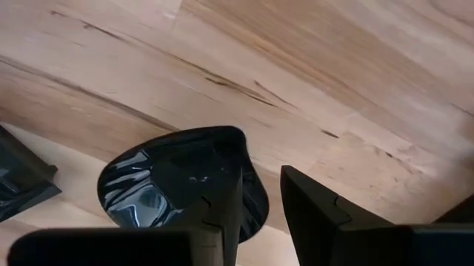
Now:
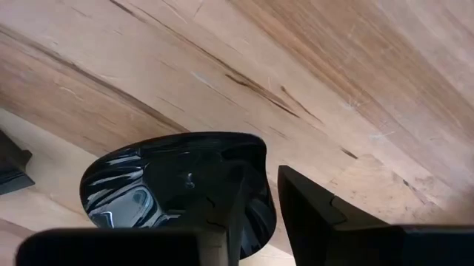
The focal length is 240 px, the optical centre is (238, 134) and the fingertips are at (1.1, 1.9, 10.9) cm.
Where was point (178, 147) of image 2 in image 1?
[173, 146]
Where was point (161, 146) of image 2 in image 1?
[159, 147]
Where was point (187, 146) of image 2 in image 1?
[181, 144]
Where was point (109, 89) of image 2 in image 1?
[111, 104]
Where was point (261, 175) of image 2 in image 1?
[246, 160]
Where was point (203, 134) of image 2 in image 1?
[192, 132]
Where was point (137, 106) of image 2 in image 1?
[135, 115]
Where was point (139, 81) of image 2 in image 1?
[135, 94]
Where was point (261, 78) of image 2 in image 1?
[236, 77]
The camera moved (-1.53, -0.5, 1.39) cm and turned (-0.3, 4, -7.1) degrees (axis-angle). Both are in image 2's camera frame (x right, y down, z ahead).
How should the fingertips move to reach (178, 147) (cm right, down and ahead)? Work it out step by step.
Match in image 1: (173, 146)
Lens distortion: small
Corrected for the turn = (173, 146) rotated by (0.3, -4, 7.1) degrees = (154, 136)
Shift in x = 154 - 178 = -24 px
Pixels from centre = 154 - 238 = -84 px
Depth = (focal length * move right - pixels from centre * move ahead) / shift = (240 * (-1.53) - (-84) * 1.39) / (-24) = (-367.2 - (-116.76)) / (-24) = -250.44 / (-24) = 10.4 cm
Right of the camera = (x - centre x) * depth / focal length = (178 - 238) * 10.4 / 240 = -2.6 cm
Down from the camera = (y - centre y) * depth / focal length = (147 - 134) * 10.4 / 240 = 0.6 cm
Offset = (right, down, depth) - fingertips = (-2.6, 0.6, 10.4) - (1.1, 1.9, 10.9) = (-3.7, -1.3, -0.5) cm
Between the fingers? maybe
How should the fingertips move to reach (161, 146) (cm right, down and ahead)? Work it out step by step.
Match in image 1: (159, 147)
Lens distortion: small
Corrected for the turn = (159, 147) rotated by (0.3, -4, 7.1) degrees = (139, 135)
Shift in x = 139 - 161 = -22 px
Pixels from centre = 139 - 238 = -99 px
Depth = (focal length * move right - pixels from centre * move ahead) / shift = (240 * (-1.53) - (-99) * 1.39) / (-22) = (-367.2 - (-137.61)) / (-22) = -229.59 / (-22) = 10.4 cm
Right of the camera = (x - centre x) * depth / focal length = (161 - 238) * 10.4 / 240 = -3.3 cm
Down from the camera = (y - centre y) * depth / focal length = (146 - 134) * 10.4 / 240 = 0.5 cm
Offset = (right, down, depth) - fingertips = (-3.3, 0.5, 10.4) - (1.1, 1.9, 10.9) = (-4.4, -1.4, -0.5) cm
Between the fingers? maybe
